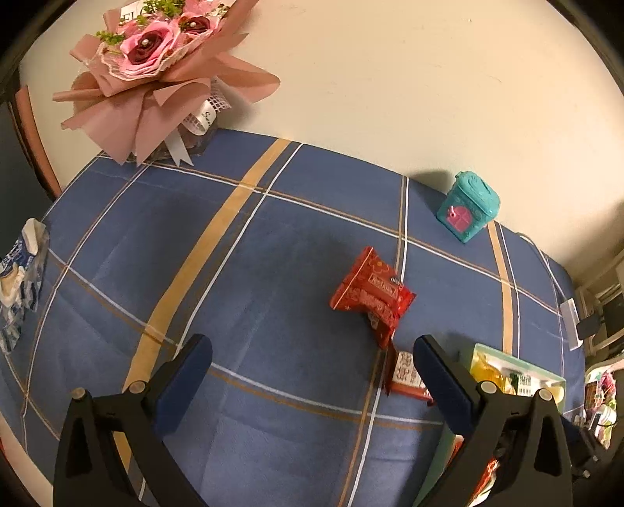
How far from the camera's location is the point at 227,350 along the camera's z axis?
21.1cm

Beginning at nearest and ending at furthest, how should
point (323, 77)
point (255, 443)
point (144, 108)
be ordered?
point (255, 443) < point (144, 108) < point (323, 77)

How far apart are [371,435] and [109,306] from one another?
316 millimetres

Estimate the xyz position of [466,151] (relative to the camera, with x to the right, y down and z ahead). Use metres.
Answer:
(0.269, -0.201, 0.315)

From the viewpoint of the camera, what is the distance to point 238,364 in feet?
0.675

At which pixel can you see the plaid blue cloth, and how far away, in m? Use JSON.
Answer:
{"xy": [242, 250], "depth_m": 0.268}

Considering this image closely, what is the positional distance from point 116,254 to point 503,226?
2.275 ft

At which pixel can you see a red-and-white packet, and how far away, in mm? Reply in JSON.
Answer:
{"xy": [406, 373], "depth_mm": 201}

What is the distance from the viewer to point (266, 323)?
0.756 feet

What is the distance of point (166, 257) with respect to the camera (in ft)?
0.812

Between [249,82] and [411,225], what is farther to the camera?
[411,225]

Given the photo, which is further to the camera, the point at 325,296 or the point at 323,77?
the point at 323,77

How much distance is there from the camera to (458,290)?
28.4 cm

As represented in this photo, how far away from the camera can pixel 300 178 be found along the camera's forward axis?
34.4 centimetres

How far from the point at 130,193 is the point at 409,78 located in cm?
46.6

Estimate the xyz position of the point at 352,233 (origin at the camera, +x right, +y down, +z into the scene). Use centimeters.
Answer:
(5.4, -4.4, 30.3)

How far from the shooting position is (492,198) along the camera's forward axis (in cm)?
28.0

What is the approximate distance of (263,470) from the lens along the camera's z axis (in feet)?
0.515

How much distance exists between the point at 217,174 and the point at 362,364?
0.324 meters
